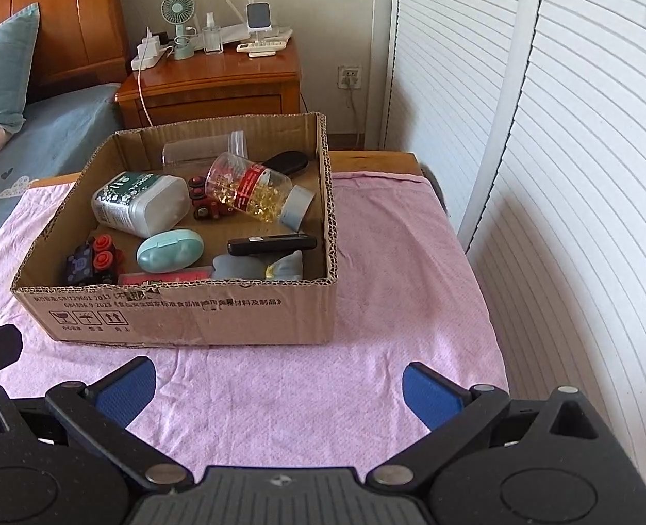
Need depth of the point at (348,448) from the camera.
Answer: 24.0 centimetres
Need depth of the point at (58,311) from the camera.
Answer: 24.3 centimetres
Need depth of the point at (447,488) from the camera.
Answer: 5.2 centimetres
Need depth of the point at (341,342) from the camera.
Answer: 29.7 centimetres
Need depth of the point at (424,186) from the camera.
Answer: 43.6 centimetres
Need depth of the point at (345,331) from the camera.
Answer: 30.5 centimetres
If I'm looking through this camera, how far away is the point at (476,193)?
Answer: 66.0 centimetres
